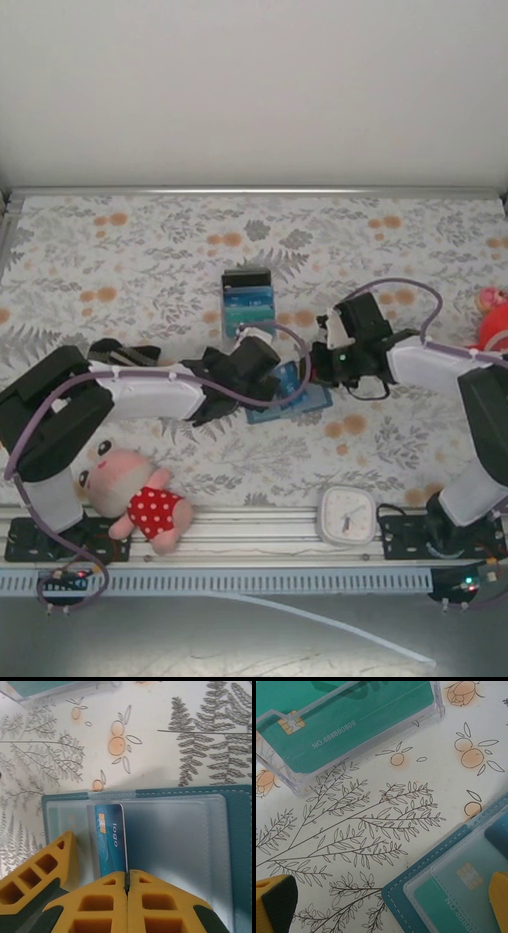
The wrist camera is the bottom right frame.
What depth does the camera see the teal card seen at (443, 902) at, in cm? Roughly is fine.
10 cm
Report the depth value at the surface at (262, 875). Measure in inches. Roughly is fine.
5 in
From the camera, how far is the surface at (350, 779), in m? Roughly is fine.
0.13 m
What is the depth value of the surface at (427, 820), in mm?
114 mm
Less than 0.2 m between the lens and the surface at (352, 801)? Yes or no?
yes
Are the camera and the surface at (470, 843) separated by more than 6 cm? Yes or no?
yes
